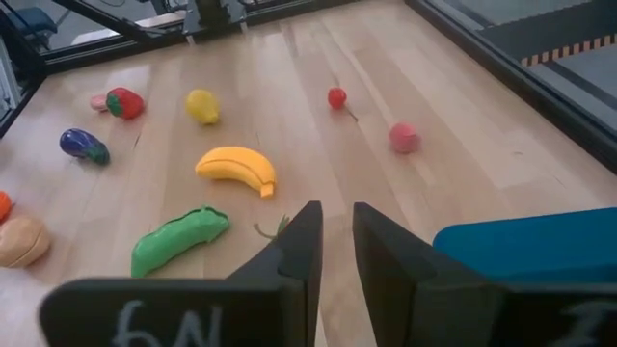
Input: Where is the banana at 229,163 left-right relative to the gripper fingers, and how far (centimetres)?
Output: Lining my fingers up with the banana at 229,163 takes a sideways move of 9.2 cm left.
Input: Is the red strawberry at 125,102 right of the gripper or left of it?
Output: The red strawberry at 125,102 is positioned to the gripper's left.
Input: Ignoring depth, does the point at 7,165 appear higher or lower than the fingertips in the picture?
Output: In the picture, the point at 7,165 appears higher than the fingertips.
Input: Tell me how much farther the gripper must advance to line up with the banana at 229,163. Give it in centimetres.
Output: The remaining forward travel before the fingers are even with the banana at 229,163 is 21.4 cm.
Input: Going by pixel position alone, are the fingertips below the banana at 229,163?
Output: Yes.
